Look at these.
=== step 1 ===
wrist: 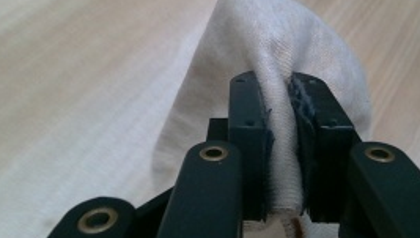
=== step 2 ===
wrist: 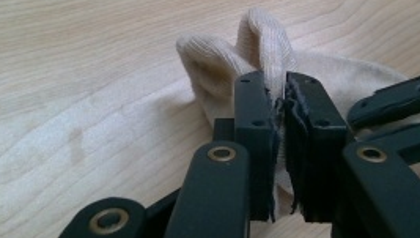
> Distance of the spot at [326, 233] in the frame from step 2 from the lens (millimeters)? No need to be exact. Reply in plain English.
The spot at [326, 233] in the frame from step 2 sits about 171 mm away.
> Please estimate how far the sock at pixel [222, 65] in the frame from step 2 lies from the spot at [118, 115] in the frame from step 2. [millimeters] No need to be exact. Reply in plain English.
The distance is about 63 mm.
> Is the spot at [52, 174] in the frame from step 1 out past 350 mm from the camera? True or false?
False
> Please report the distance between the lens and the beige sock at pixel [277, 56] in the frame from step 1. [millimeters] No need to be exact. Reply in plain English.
109 mm.
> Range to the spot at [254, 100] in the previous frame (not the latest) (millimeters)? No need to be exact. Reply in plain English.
Approximately 92 mm.
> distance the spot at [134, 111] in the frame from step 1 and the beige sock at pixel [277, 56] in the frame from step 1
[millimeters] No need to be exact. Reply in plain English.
Approximately 97 mm.
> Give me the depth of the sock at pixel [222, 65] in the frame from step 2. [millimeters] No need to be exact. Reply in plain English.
Close to 126 mm.
